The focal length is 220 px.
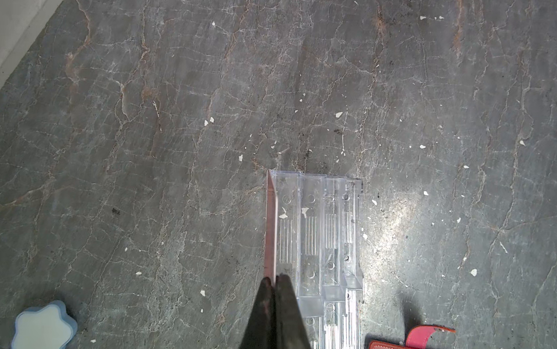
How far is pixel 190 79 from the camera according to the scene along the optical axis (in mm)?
249

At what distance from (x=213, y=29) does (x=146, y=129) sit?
132 mm

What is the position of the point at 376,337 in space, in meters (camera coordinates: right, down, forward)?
(0.104, 0.162, 0.250)

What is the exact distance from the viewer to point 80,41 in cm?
24.2

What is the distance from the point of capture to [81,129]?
23.8cm

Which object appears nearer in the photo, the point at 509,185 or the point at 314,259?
the point at 314,259

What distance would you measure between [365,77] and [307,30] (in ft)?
0.286

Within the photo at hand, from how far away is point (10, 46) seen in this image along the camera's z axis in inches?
9.46

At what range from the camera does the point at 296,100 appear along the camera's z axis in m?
0.256

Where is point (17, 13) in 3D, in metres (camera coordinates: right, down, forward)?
(-0.293, -0.168, 0.238)

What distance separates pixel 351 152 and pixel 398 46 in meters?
0.138

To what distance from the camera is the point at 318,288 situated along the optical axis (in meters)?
0.247

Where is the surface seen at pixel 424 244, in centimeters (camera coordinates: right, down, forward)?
(16.5, 7.3, 25.9)

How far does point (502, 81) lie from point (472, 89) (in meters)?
0.043

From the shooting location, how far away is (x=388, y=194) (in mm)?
259

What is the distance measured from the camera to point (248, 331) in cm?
7.2

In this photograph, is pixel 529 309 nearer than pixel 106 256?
No

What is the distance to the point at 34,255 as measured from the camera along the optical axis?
23.0cm

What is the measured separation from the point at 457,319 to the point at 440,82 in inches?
9.98

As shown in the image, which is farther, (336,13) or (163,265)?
(336,13)

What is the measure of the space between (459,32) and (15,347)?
0.563m
